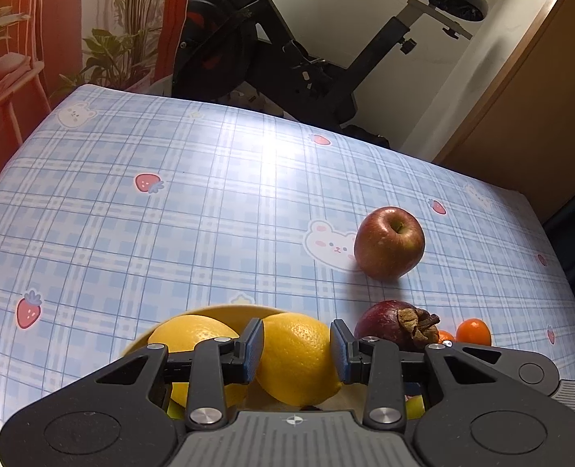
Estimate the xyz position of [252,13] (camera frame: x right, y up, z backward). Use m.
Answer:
(-0.114, 0.684, -0.757)

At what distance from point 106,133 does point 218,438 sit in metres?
0.34

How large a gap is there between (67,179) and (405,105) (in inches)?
45.22

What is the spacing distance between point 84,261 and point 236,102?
1080 mm

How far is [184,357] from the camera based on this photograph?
9.2 cm

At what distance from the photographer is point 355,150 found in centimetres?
39.1

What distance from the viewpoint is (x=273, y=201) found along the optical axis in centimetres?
28.9

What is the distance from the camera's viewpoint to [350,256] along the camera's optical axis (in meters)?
0.28

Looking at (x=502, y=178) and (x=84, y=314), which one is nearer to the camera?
(x=84, y=314)

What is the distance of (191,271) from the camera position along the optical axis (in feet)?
0.73

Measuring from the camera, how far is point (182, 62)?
3.084 feet

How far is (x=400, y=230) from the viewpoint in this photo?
0.24m

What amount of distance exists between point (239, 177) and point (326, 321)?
0.16 m

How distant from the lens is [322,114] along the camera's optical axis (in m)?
0.95

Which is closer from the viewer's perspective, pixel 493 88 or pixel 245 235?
pixel 245 235

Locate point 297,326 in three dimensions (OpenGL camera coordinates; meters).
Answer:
(0.005, -0.047, -0.150)

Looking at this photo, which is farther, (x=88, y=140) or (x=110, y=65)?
(x=110, y=65)
